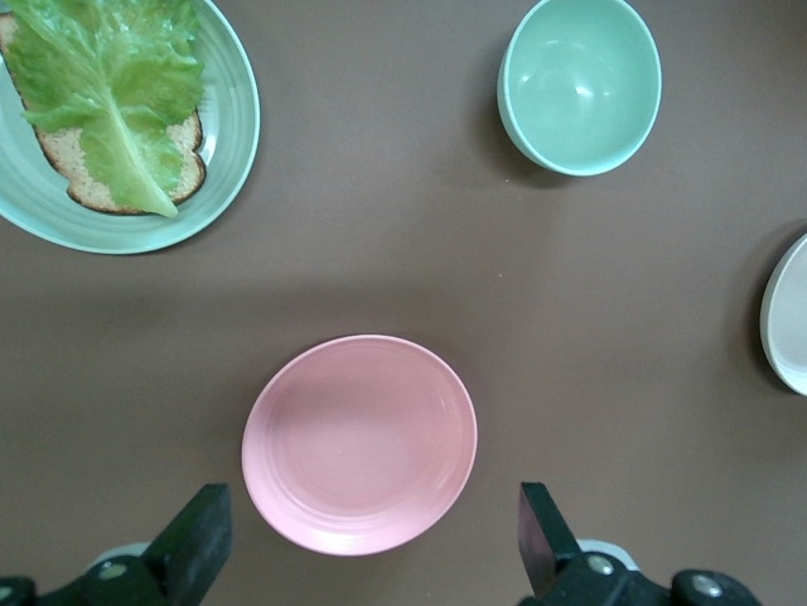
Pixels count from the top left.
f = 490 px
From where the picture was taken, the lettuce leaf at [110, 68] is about 31 centimeters away.
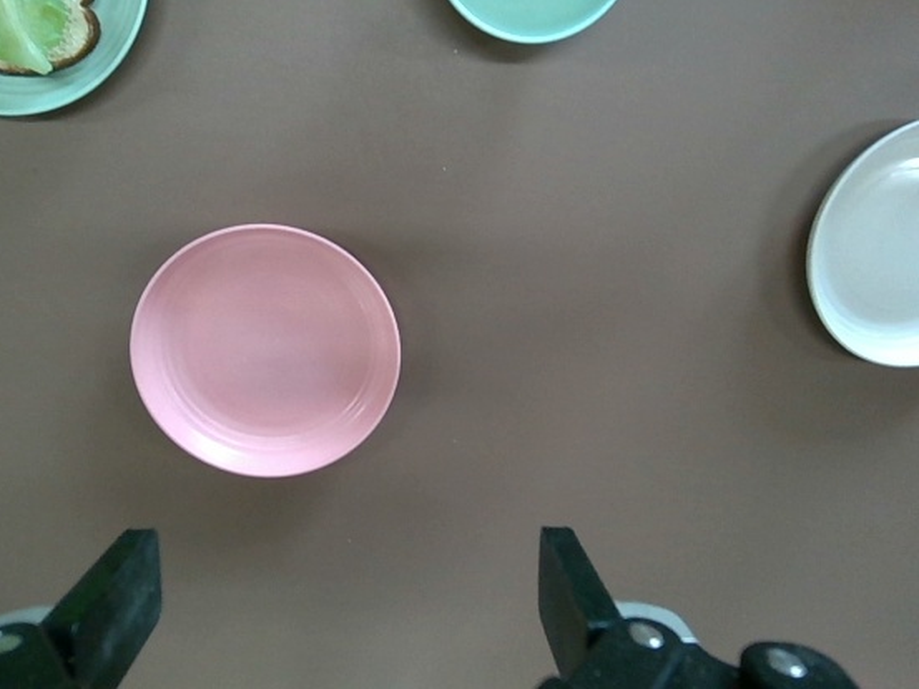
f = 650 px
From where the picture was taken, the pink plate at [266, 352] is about 50 centimeters away.
